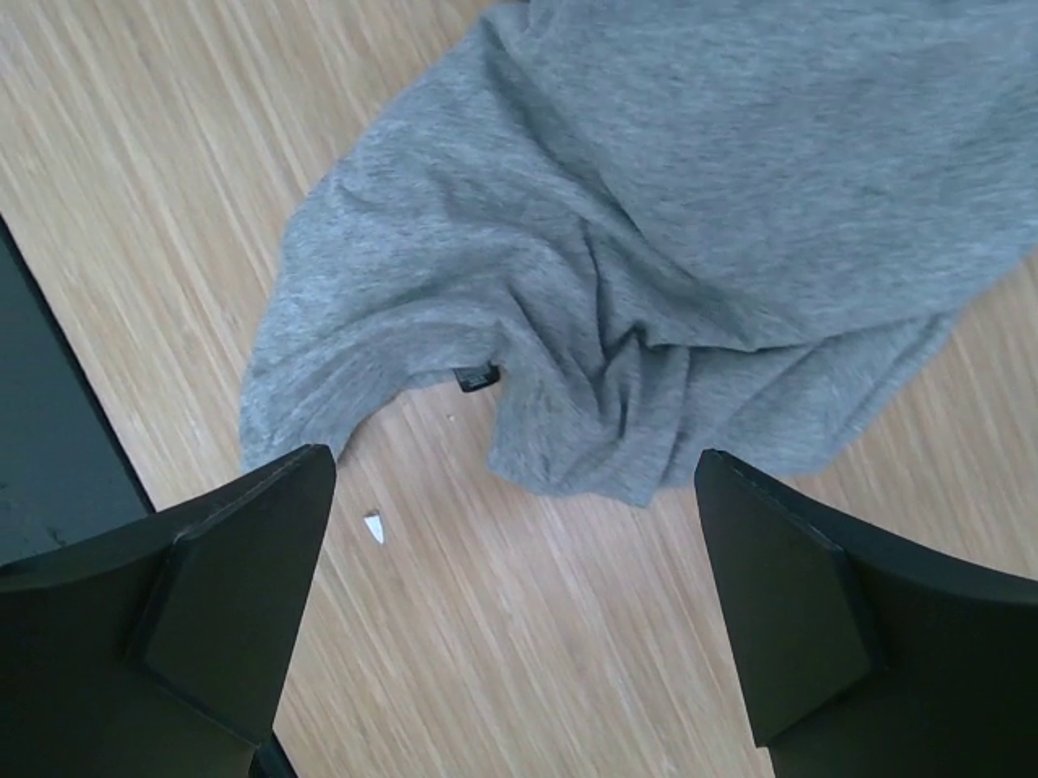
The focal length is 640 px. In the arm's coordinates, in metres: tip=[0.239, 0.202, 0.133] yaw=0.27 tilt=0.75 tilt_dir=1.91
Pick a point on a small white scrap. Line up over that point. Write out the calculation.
Small white scrap: pixel (373, 519)
Spot straight below the gripper: (529, 404)
Gap right in the image ≈ -0.071 m
Gap up in the image ≈ -0.057 m
Image right, in the arm's axes = (cos(yaw), sin(yaw)) = (cos(0.27), sin(0.27)) = (0.964, 0.267)
Image up, in the arm's axes = (-sin(yaw), cos(yaw)) = (-0.267, 0.964)
Move = gap right · image right + gap up · image up = -0.071 · (0.964, 0.267) + (-0.057) · (-0.267, 0.964) = (-0.053, -0.074) m
Target = tip + move = (0.239, 0.202) + (-0.053, -0.074) = (0.186, 0.128) m
Distance to move = √((-0.053)² + (-0.074)²) = 0.091 m
Already lined up (within 0.02 m)? 0.091 ≥ 0.02, so no
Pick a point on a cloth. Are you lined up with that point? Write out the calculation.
Cloth: pixel (711, 219)
Spot straight below the gripper: (529, 404)
Gap right in the image ≈ 0.062 m
Gap up in the image ≈ 0.068 m
Image right, in the arm's axes = (cos(yaw), sin(yaw)) = (cos(0.27), sin(0.27)) = (0.964, 0.267)
Image up, in the arm's axes = (-sin(yaw), cos(yaw)) = (-0.267, 0.964)
Move = gap right · image right + gap up · image up = 0.062 · (0.964, 0.267) + 0.068 · (-0.267, 0.964) = (0.042, 0.082) m
Target = tip + move = (0.239, 0.202) + (0.042, 0.082) = (0.281, 0.284) m
Distance to move = √(0.042² + 0.082²) = 0.092 m
Lined up (within 0.02 m)? 0.092 ≥ 0.02, so no
